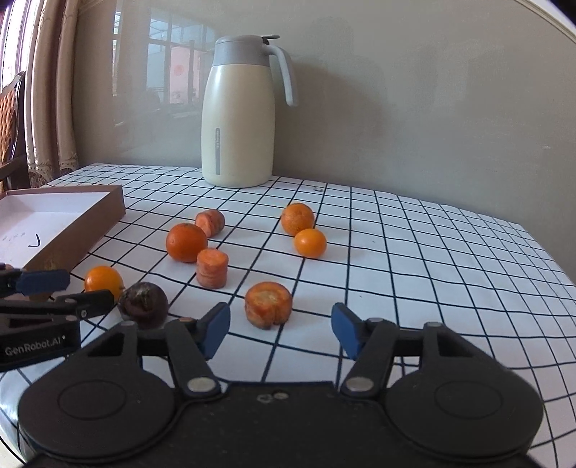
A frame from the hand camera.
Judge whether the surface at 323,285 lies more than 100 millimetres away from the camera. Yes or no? yes
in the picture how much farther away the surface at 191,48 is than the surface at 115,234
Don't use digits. one hundred fifty-six millimetres
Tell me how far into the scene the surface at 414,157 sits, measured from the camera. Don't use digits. four hundred seventy-four millimetres
